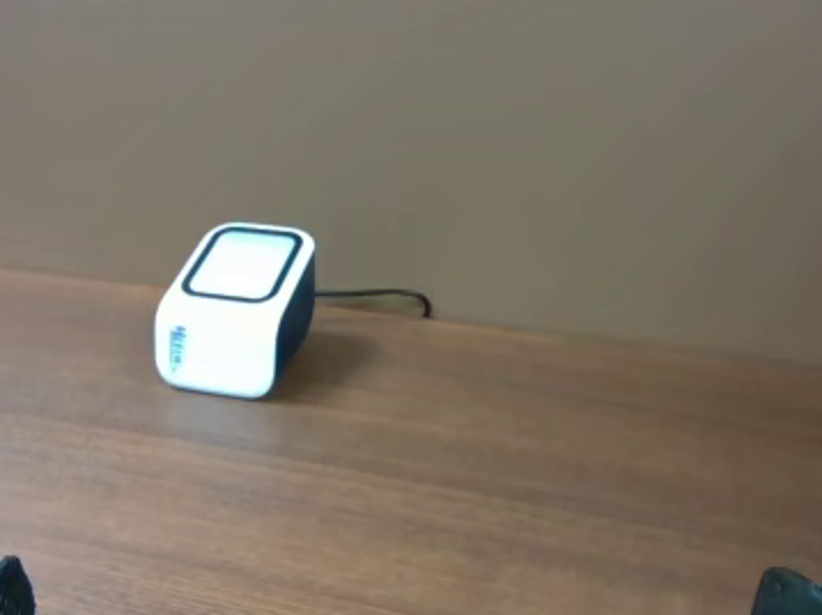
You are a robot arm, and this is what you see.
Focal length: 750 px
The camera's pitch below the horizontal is 23°.
